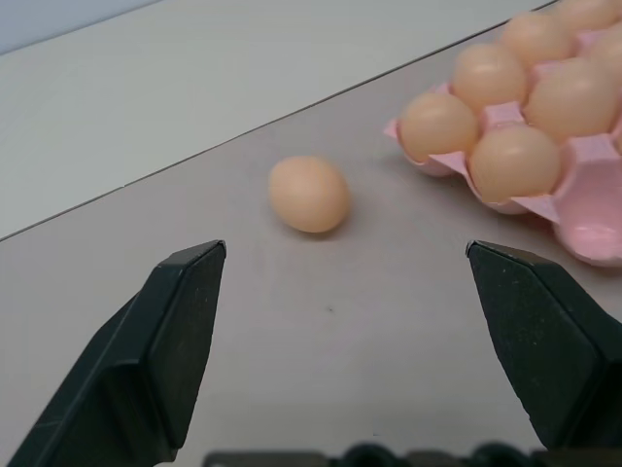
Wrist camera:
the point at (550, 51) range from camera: 218 millimeters
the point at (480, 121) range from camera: 204 millimeters
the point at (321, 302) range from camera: 180 millimeters
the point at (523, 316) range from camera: 79 millimeters
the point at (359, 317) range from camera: 172 millimeters
